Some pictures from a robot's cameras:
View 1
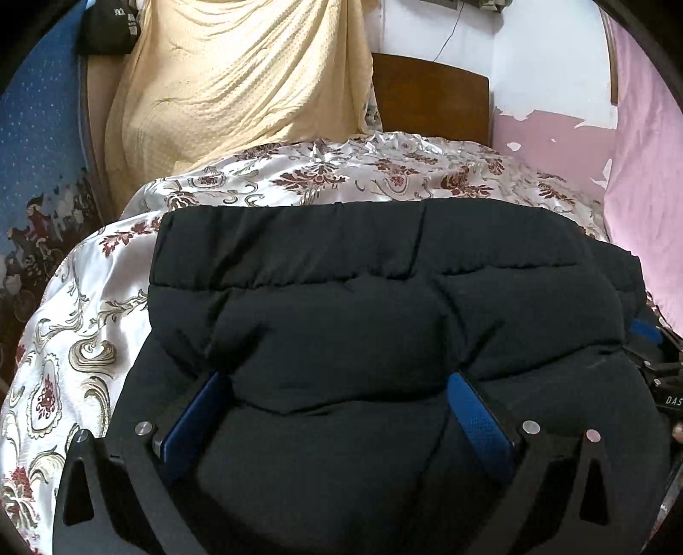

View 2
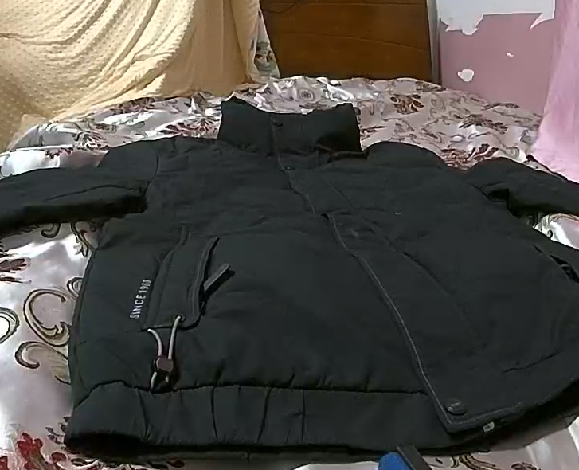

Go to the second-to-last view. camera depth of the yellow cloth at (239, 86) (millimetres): 678
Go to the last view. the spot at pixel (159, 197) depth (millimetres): 552
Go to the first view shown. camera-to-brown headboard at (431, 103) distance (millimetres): 1046
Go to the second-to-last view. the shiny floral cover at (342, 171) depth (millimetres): 493
